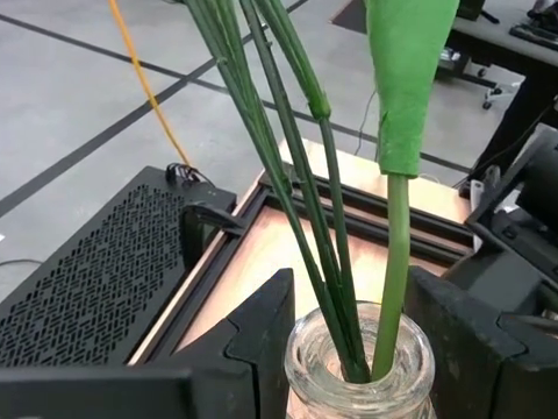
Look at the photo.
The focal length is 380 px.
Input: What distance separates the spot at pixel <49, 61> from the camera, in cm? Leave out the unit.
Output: 246.3
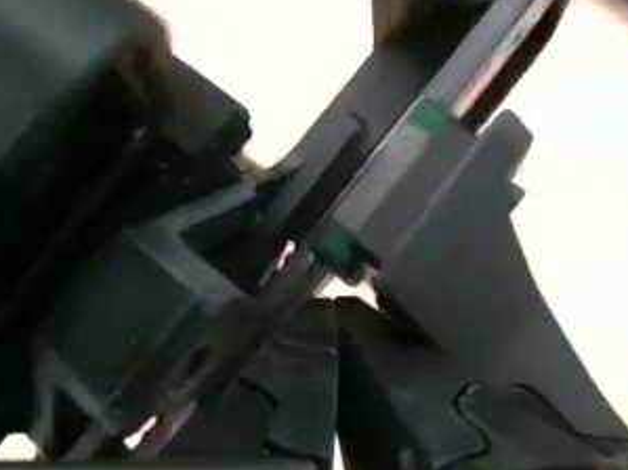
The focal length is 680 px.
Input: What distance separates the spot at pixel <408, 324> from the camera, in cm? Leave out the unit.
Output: 9.5
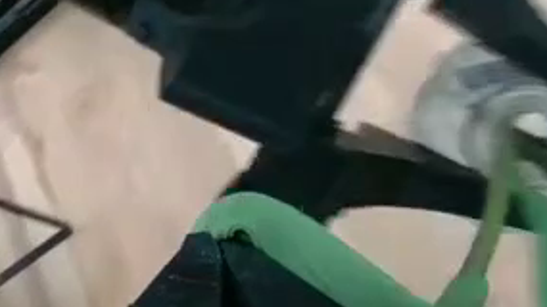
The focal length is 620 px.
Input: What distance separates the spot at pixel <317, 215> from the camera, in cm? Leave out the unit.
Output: 19.6
